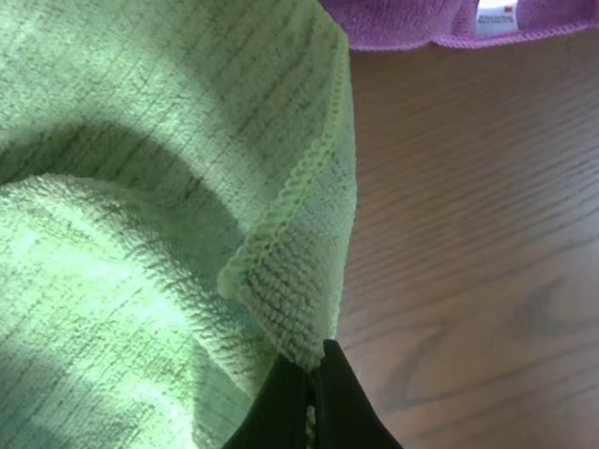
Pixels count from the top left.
### Camera-wise, the surface at [334, 55] or the surface at [506, 59], which is closer?
the surface at [334, 55]

### The surface at [442, 214] is further than the surface at [326, 68] by how much? Roughly is fine. Say it as you would aloud.
three inches

### What distance is the surface at [240, 185] from the camera at? Roughly is fine. Say it as you would aloud.
six inches

### depth of the surface at [483, 194]
Roughly is fine. Say it as you would aloud.
nine inches

### Say the depth of the surface at [392, 79]. Roughly is fine. Say it as you would aloud.
eight inches

